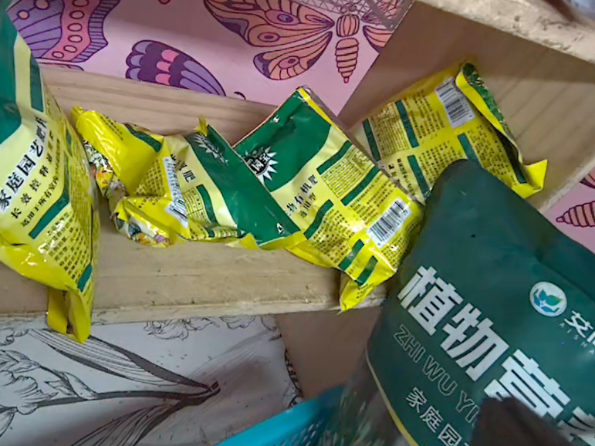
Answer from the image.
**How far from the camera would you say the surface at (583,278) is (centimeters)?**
35.1

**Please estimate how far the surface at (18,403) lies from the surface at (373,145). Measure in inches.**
13.8

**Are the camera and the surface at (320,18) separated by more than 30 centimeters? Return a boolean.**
true

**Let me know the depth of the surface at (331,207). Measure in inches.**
15.0

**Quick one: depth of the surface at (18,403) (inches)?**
16.7

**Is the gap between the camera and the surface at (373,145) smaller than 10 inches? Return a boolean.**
false

